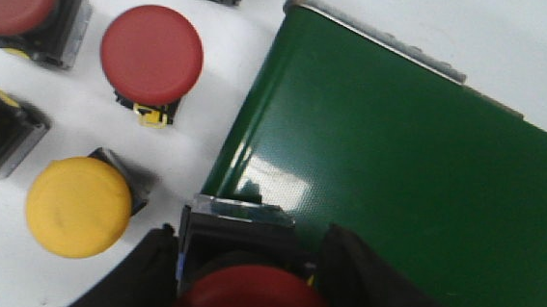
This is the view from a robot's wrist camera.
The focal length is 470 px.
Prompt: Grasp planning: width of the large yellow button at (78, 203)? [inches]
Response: 1.5 in

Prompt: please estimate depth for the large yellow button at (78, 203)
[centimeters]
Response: About 17.8 cm.

